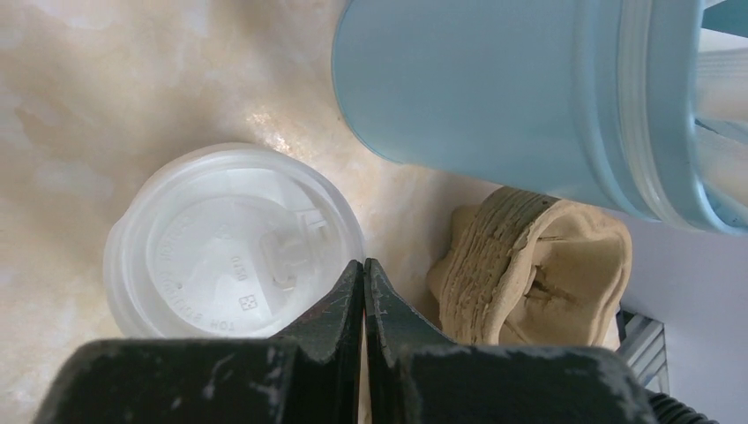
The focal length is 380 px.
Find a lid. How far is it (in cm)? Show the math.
Pixel: (235, 238)
Edge pixels: (106, 241), (361, 238)
Size in the image = sqrt((361 - 106)^2 + (241 - 238)^2) = 255 px
Physical size: about 10.6 cm
Distance = focal length * physical size / size in the image = 380 * 10.6 / 255 = 15.8 cm
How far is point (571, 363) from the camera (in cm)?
3.2
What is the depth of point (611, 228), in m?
0.209
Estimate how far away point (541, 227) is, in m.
0.179
